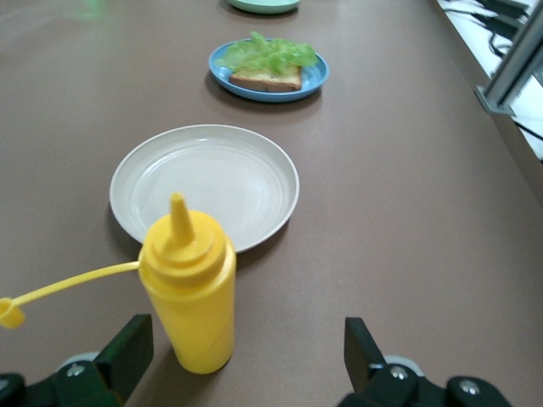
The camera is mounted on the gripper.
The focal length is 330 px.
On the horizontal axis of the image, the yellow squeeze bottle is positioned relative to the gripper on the left.
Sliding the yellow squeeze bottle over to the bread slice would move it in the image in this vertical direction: up.
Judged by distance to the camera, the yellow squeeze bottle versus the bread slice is closer.
